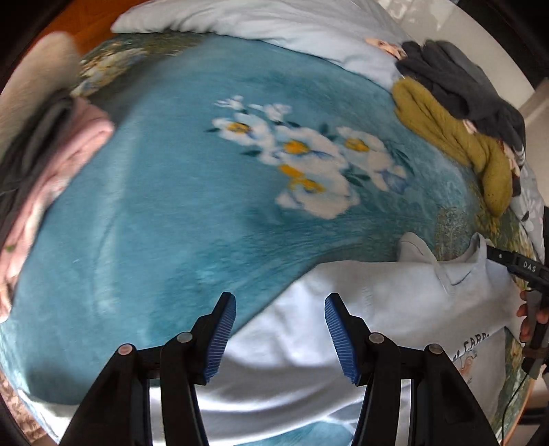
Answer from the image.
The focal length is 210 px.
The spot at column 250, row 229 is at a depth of 6.5 inches.
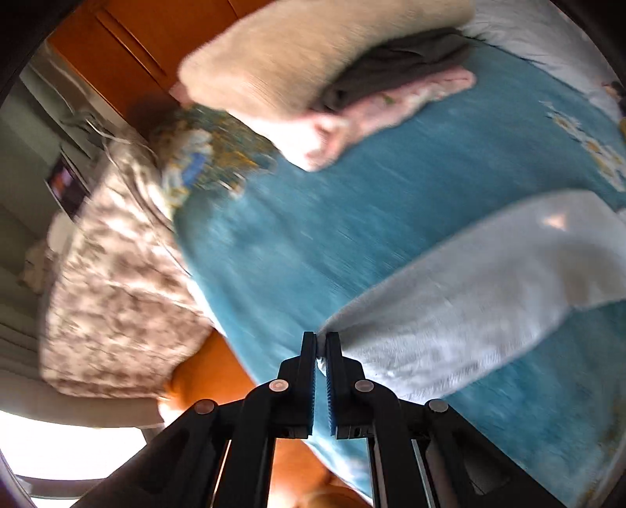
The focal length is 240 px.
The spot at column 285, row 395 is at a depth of 2.9 inches.
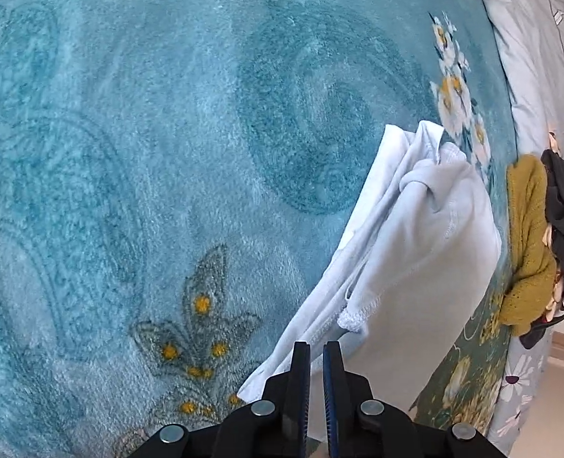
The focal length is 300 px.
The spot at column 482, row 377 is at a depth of 15.3 inches.
